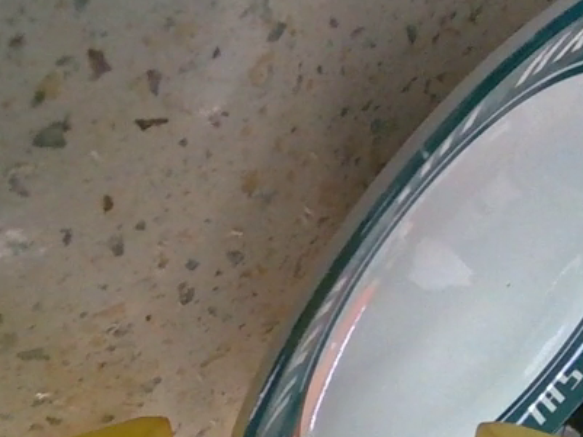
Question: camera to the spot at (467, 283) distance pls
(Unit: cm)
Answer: 13.9

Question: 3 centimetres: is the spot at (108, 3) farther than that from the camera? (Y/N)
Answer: Y

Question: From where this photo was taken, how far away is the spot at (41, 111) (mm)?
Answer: 65

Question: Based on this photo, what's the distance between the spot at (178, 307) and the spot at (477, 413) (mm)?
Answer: 132

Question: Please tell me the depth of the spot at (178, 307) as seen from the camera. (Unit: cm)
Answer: 9.1

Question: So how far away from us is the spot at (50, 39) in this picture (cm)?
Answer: 6.2

